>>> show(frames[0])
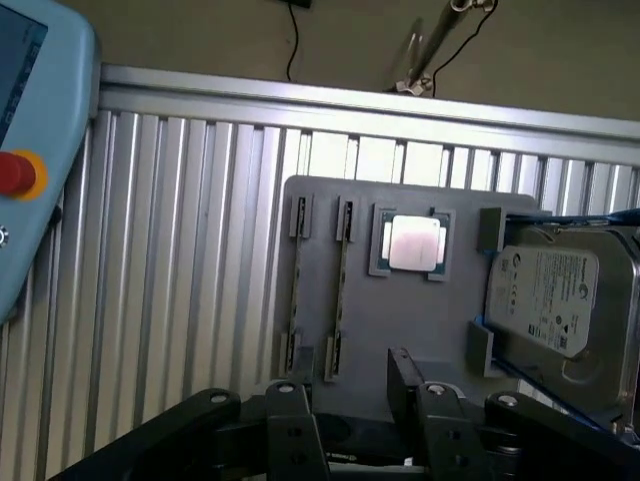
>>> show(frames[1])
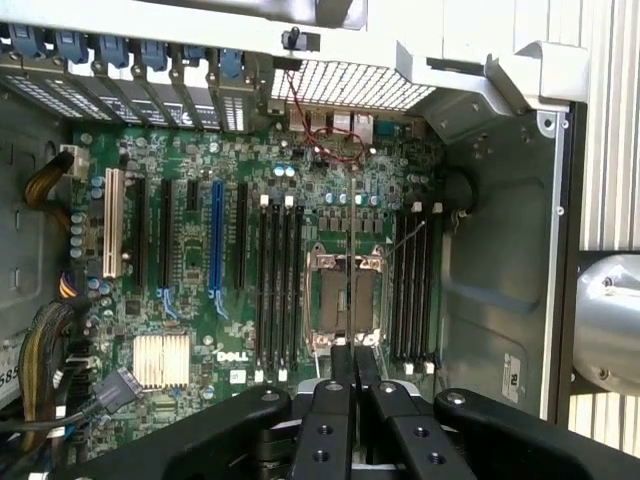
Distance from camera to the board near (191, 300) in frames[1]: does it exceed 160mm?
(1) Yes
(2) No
(1) Yes
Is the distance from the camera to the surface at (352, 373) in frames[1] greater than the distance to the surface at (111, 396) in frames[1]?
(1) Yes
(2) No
(2) No
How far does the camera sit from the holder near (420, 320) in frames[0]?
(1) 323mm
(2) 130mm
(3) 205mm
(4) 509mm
(1) 323mm
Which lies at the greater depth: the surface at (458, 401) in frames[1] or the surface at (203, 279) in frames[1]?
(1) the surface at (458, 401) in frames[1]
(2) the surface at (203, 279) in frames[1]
(2) the surface at (203, 279) in frames[1]
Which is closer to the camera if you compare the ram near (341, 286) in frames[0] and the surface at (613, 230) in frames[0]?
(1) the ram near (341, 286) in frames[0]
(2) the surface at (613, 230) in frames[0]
(2) the surface at (613, 230) in frames[0]
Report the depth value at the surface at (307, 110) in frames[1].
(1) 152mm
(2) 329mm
(2) 329mm
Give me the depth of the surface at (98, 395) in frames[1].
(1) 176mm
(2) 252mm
(2) 252mm
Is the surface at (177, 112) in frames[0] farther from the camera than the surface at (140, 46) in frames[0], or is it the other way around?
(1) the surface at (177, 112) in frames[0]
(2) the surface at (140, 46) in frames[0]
(2) the surface at (140, 46) in frames[0]
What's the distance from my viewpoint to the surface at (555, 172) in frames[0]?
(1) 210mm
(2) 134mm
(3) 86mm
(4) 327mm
(4) 327mm
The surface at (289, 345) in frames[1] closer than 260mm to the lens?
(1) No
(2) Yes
(1) No
